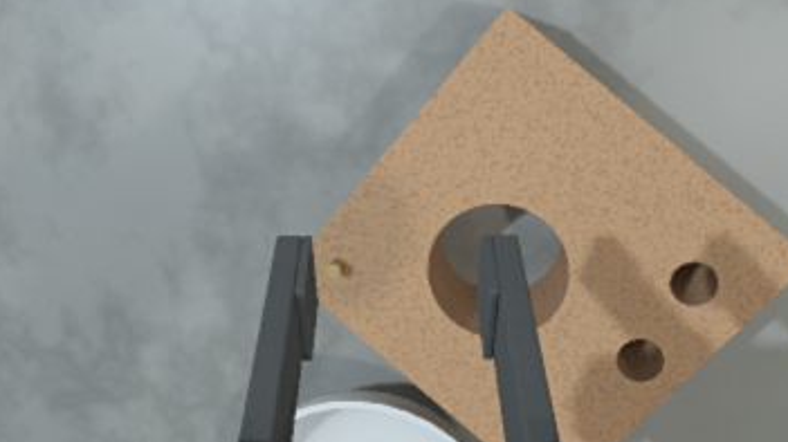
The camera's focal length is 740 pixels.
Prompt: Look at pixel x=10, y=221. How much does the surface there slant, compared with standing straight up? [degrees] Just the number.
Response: 90

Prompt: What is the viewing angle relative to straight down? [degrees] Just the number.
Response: 17

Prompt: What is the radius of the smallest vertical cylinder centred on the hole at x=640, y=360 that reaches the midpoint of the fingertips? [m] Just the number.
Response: 0.105

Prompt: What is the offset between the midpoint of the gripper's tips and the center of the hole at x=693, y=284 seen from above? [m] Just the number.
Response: 0.099

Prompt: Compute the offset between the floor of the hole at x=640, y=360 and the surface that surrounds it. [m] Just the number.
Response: 0.032

